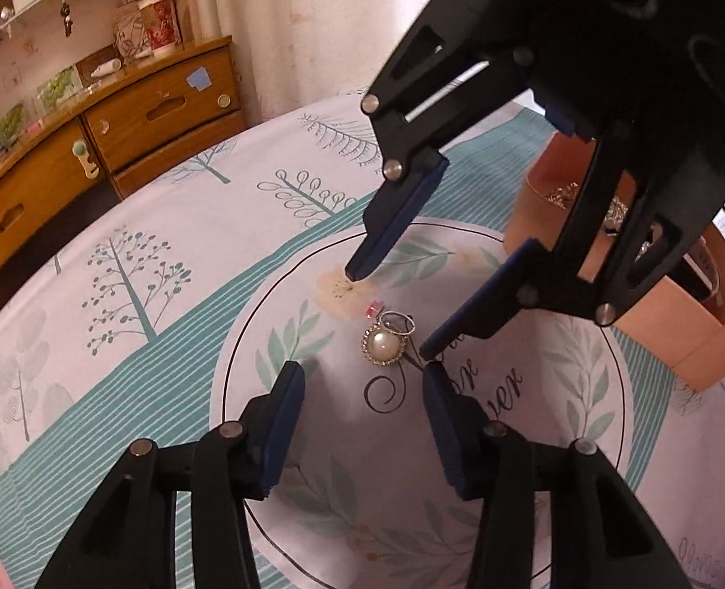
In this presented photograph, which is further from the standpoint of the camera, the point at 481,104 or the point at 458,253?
the point at 458,253

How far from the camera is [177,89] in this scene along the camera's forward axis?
0.499 m

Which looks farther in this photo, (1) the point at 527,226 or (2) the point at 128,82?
(2) the point at 128,82

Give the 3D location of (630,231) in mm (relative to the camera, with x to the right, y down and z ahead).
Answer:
(82, -19, 71)

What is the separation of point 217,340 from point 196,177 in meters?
0.172

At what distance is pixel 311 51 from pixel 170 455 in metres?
0.525

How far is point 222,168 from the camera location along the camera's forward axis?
0.800 feet

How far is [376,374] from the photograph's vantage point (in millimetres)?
136

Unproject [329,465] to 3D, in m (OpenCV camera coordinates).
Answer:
(-0.013, 0.068, 0.113)

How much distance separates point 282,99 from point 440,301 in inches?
20.68

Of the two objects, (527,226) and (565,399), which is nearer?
(565,399)

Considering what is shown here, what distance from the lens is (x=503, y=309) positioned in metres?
0.104

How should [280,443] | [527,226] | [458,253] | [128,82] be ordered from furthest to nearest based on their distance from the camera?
[128,82], [458,253], [527,226], [280,443]

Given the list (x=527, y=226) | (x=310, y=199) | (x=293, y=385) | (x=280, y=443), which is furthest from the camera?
(x=310, y=199)

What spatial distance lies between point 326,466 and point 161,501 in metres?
0.073

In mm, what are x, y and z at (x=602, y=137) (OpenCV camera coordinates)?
(67, -43, 61)

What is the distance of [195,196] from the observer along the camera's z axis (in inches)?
8.72

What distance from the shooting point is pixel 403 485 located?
108 millimetres

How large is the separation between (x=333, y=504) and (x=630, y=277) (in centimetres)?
13.3

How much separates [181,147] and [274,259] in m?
0.640

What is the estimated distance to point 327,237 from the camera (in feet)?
0.613

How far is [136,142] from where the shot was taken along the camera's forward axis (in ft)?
1.661

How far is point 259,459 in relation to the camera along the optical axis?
0.065 meters
